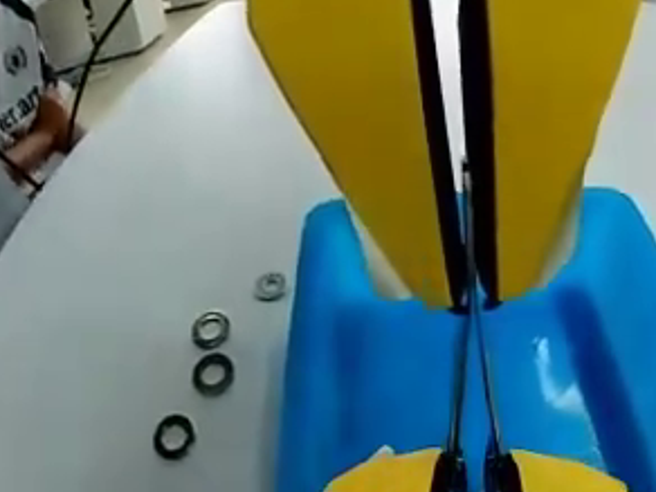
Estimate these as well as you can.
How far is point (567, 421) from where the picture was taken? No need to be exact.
14 cm
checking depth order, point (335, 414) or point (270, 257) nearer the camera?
Point (335, 414)
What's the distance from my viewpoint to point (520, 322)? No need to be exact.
18 cm
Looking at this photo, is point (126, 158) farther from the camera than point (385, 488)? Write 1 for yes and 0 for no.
1
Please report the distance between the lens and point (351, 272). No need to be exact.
18 cm
